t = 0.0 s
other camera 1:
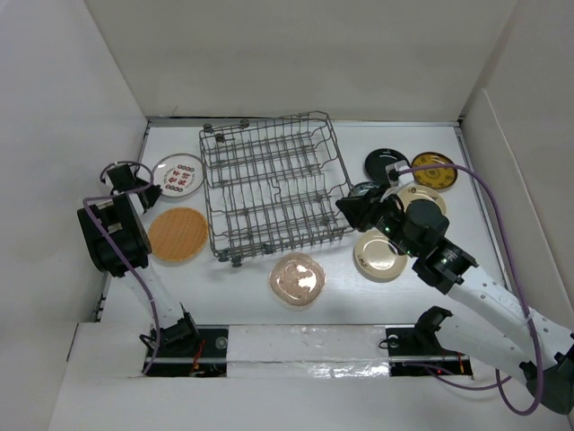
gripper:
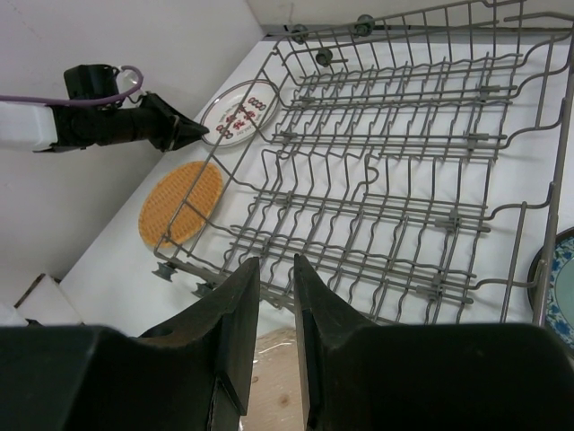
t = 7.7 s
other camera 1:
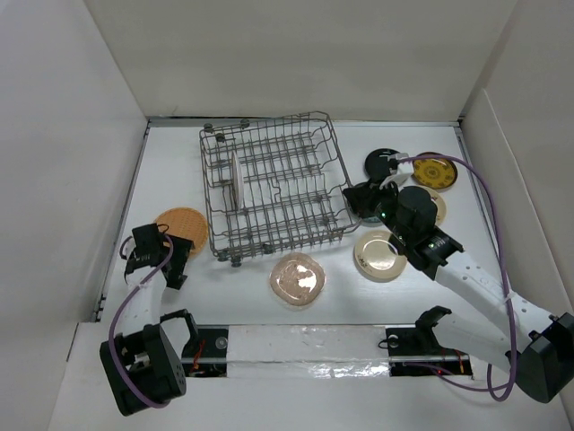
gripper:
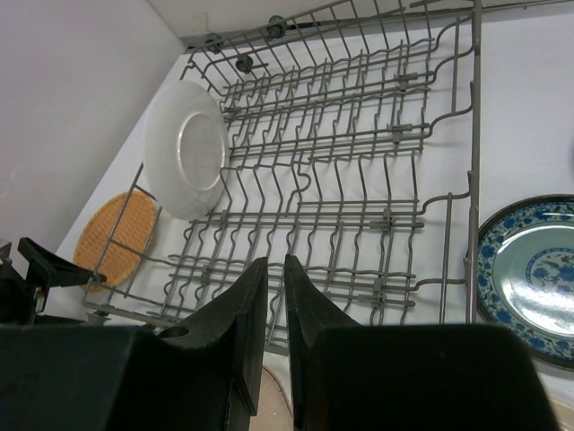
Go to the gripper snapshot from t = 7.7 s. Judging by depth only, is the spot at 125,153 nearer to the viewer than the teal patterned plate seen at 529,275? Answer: no
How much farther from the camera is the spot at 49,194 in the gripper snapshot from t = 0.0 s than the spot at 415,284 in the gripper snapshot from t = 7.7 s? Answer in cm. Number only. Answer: 30.7
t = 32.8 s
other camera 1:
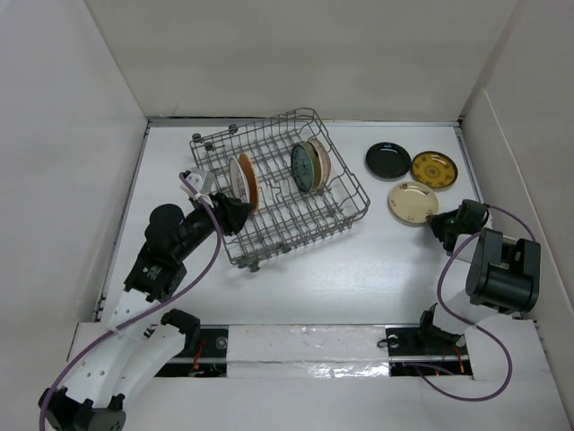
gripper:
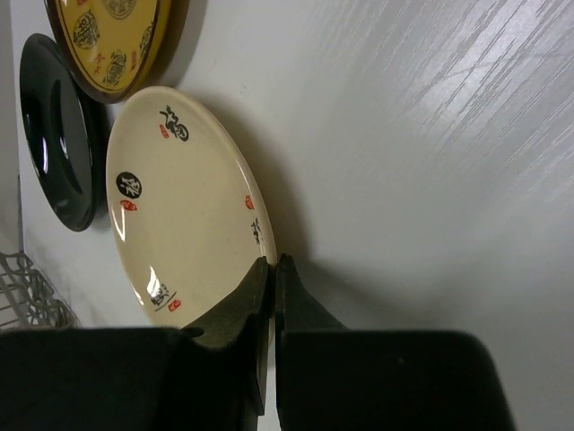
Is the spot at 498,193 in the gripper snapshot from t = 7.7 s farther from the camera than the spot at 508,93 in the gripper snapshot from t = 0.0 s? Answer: no
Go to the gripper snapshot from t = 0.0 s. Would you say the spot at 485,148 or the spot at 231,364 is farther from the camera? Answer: spot at 485,148
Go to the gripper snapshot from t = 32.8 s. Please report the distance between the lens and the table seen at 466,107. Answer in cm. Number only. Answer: 9.4
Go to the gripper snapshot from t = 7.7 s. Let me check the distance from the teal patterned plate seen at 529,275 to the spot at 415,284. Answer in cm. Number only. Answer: 9.7
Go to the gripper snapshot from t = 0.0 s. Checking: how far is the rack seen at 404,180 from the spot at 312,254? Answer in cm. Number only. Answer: 15.5
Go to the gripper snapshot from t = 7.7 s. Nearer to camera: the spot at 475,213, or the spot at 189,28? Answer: spot at 475,213
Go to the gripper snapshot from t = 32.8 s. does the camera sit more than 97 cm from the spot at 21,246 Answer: no
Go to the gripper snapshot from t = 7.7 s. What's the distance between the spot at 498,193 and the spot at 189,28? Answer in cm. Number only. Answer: 72.6
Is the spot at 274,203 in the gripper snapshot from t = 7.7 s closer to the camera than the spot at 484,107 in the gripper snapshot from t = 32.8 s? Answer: no
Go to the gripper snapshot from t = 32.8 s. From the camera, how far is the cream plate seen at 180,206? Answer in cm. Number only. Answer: 19.2
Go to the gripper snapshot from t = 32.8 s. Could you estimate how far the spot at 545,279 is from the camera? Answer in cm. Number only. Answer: 9.0
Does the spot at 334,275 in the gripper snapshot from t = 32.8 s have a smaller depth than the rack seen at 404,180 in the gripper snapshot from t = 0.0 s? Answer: yes
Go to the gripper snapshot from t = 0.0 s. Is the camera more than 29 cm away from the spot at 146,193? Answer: yes
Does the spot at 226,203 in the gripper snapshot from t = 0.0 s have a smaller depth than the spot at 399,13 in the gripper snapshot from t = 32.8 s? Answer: no
